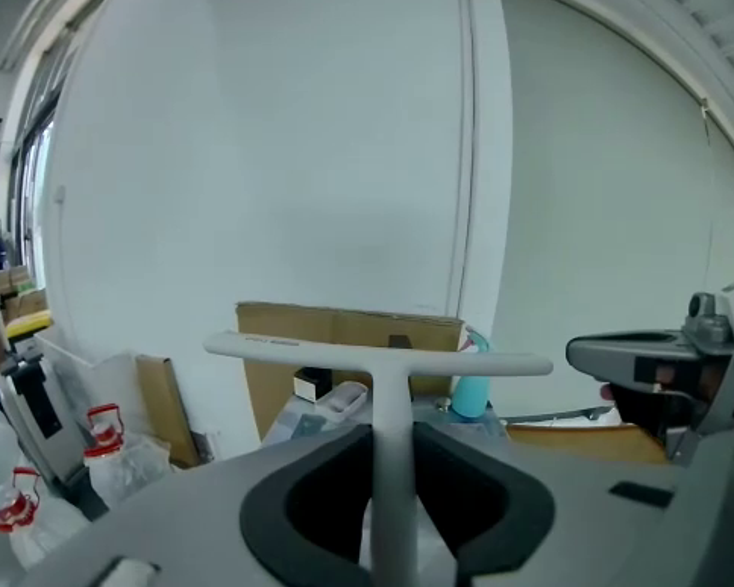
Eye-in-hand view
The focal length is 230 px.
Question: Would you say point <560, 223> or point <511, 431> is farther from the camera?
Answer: point <560, 223>

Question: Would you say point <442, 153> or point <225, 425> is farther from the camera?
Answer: point <225, 425>

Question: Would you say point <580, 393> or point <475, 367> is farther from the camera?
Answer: point <580, 393>

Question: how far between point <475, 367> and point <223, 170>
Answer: 71.2 centimeters

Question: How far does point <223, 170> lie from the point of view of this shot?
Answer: 53.1 centimeters

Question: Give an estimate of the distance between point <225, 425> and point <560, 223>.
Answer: 140.8 centimeters

